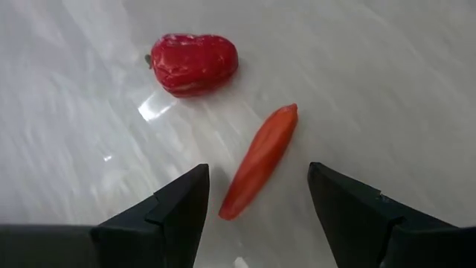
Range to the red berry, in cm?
10.4 centimetres

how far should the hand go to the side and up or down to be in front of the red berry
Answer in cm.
3.0 centimetres to the left; 4.9 centimetres up

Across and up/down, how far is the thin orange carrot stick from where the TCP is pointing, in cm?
0.1 centimetres to the left; 1.0 centimetres up

